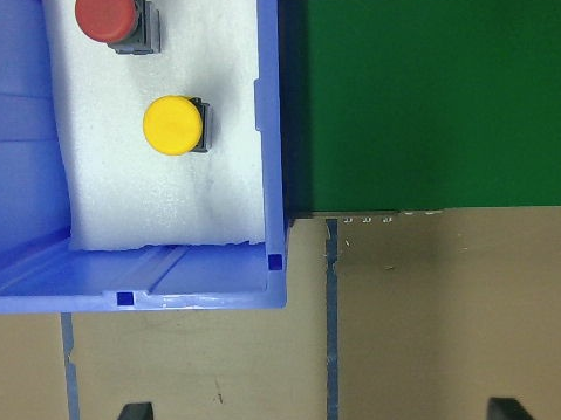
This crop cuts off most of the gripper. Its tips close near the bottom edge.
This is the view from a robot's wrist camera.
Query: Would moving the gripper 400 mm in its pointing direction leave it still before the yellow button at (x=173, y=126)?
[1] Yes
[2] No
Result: 2
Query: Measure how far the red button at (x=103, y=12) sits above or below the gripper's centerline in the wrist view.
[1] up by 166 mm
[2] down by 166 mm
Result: 1
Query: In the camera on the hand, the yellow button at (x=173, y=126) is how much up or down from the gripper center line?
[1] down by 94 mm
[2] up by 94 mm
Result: 2
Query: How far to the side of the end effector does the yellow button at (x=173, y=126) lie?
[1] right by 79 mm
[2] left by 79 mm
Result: 2
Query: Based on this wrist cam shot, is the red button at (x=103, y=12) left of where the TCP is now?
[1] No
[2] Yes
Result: 2
